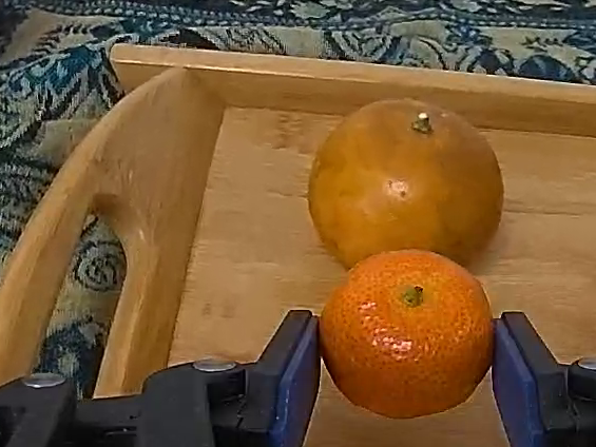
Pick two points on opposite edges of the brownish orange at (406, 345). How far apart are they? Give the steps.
Actual size ≈ 3.2 cm
Edges: (400, 251), (411, 417)
Size in the image = sqrt((411 - 400)^2 + (417 - 251)^2) = 166 px
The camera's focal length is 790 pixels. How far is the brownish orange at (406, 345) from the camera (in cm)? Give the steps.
Depth = focal length * actual size / size in the image = 790 * 3.2 / 166 = 15.2 cm
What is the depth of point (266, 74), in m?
0.270
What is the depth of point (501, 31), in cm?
37.3
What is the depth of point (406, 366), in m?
0.139
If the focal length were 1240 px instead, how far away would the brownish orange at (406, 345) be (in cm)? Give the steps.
Depth = focal length * actual size / size in the image = 1240 * 3.2 / 166 = 23.9 cm
